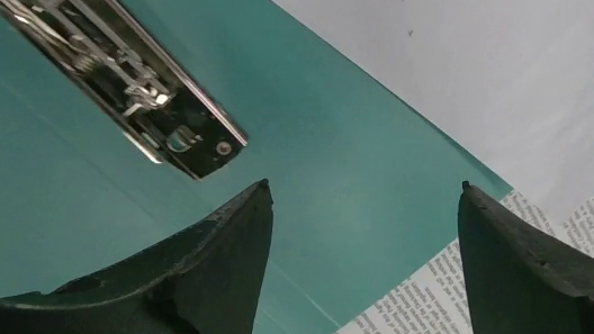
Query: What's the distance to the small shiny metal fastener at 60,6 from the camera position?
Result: roughly 17.5 centimetres
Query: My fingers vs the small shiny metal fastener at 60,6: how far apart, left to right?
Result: 11.1 centimetres left
